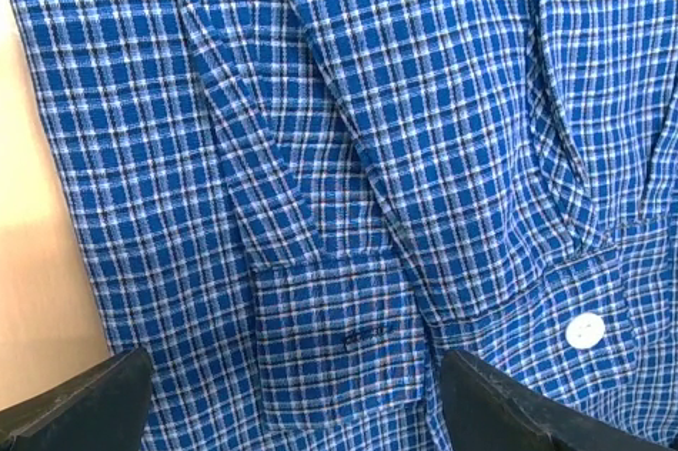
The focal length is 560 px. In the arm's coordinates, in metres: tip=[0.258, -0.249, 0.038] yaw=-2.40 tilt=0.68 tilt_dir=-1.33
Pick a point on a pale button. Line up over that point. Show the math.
Pale button: pixel (587, 328)
Where the gripper would land: (274, 338)
Error right in the image ≈ 0.102 m
Error up in the image ≈ -0.005 m
Image right, in the arm's axes = (cos(yaw), sin(yaw)) = (cos(-2.40), sin(-2.40)) = (-0.737, -0.675)
Image up, in the arm's axes = (-sin(yaw), cos(yaw)) = (0.675, -0.737)
Move = error right × image right + error up × image up = 0.102 × (-0.737, -0.675) + (-0.005) × (0.675, -0.737) = (-0.079, -0.065) m
Target = tip + move = (0.258, -0.249) + (-0.079, -0.065) = (0.179, -0.314) m
Length of the move = √((-0.079)² + (-0.065)²) = 0.102 m
Lined up to begin with (within 0.02 m)? 0.102 ≥ 0.02, so no
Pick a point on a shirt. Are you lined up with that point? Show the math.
Shirt: pixel (348, 164)
Where the gripper would land: (274, 338)
Error right in the image ≈ 0.025 m
Error up in the image ≈ 0.049 m
Image right, in the arm's axes = (cos(yaw), sin(yaw)) = (cos(-2.40), sin(-2.40)) = (-0.737, -0.675)
Image up, in the arm's axes = (-sin(yaw), cos(yaw)) = (0.675, -0.737)
Move = error right × image right + error up × image up = 0.025 × (-0.737, -0.675) + 0.049 × (0.675, -0.737) = (0.015, -0.053) m
Target = tip + move = (0.258, -0.249) + (0.015, -0.053) = (0.273, -0.302) m
Length of the move = √(0.015² + (-0.053)²) = 0.055 m
Lined up (within 0.02 m)? 0.055 ≥ 0.02, so no
